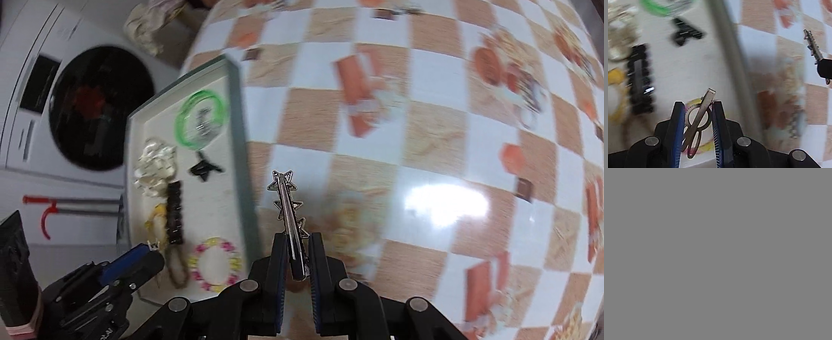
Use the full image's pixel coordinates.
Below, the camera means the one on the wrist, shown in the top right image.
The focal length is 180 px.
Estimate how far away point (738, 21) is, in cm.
25.6
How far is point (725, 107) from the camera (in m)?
0.21
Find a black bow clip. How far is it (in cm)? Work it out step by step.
Pixel: (685, 32)
Edges: (677, 45), (690, 24)
Apparent size = sqrt((690 - 677)^2 + (45 - 24)^2) = 25 px
True size ≈ 3.1 cm
Distance from the camera = focal length * true size / apparent size = 180 * 3.1 / 25 = 22.3 cm
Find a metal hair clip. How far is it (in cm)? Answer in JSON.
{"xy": [699, 118], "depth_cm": 12.7}
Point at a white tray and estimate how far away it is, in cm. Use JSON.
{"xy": [725, 24], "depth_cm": 22.3}
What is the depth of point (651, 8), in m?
0.22
